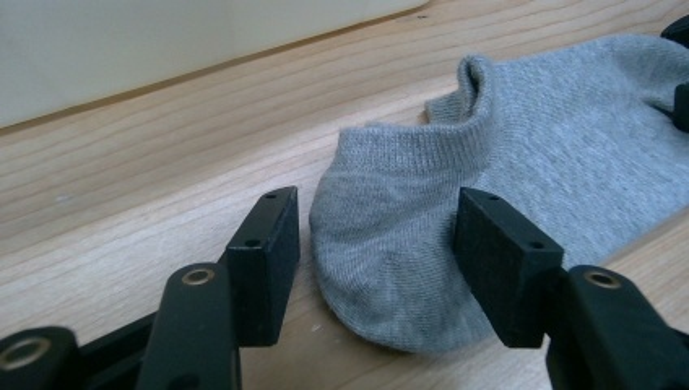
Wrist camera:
Which one is more distant from the lens: the cream compartment tray seen at (163, 49) or the surface at (364, 213)?
(A) the surface at (364, 213)
(B) the cream compartment tray seen at (163, 49)
=> (B) the cream compartment tray seen at (163, 49)
How far does the surface at (364, 213) sit from the cream compartment tray seen at (163, 49)?
(A) 18.8 cm
(B) 8.7 cm
(C) 40.4 cm
(D) 86.9 cm
=> (B) 8.7 cm
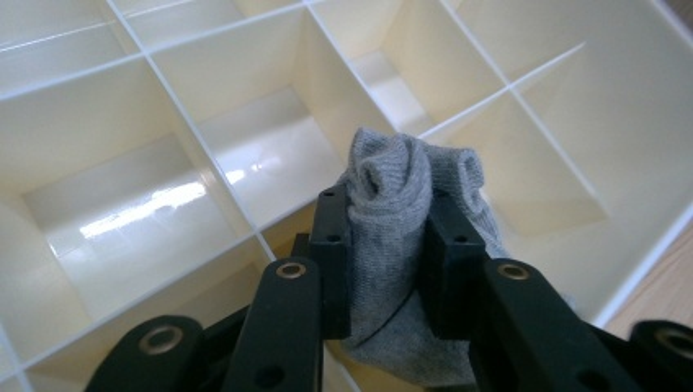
Which one is more distant from the lens: the surface at (412, 80) or the surface at (445, 31)?
(A) the surface at (445, 31)
(B) the surface at (412, 80)
=> (B) the surface at (412, 80)
How far does the grey sock seen at (393, 221) sit from the cream box seen at (149, 203)?
(A) 5.2 cm
(B) 10.4 cm
=> (B) 10.4 cm
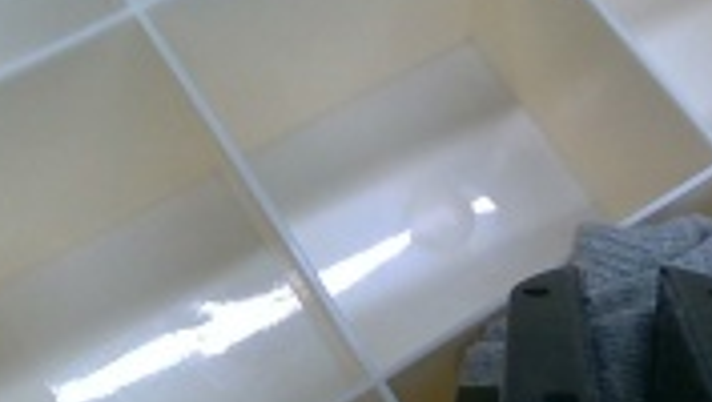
Which one is more distant from the lens: the surface at (299, 303) or the surface at (641, 82)?
(A) the surface at (299, 303)
(B) the surface at (641, 82)
=> (A) the surface at (299, 303)
How far does the surface at (641, 142) sit from the surface at (641, 82)?
=> 1.3 cm
